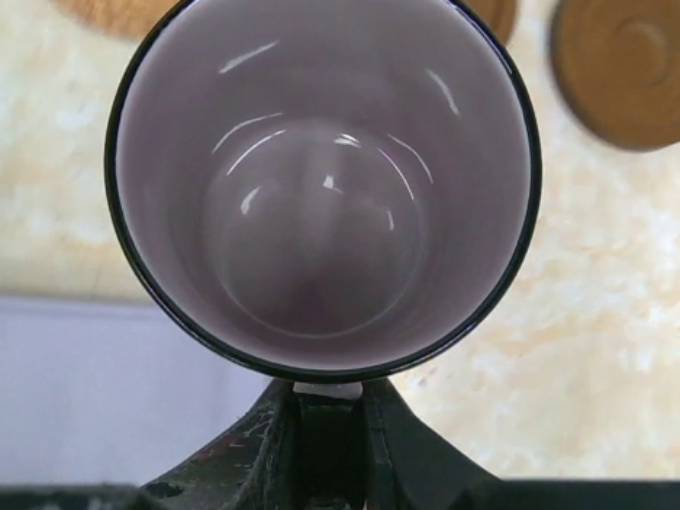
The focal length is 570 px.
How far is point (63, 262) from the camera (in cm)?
25.1
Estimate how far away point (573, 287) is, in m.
0.310
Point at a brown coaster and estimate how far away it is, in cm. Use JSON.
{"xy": [637, 47], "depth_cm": 31.4}
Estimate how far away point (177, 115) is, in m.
0.124
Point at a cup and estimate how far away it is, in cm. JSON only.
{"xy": [322, 148], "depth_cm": 14.9}
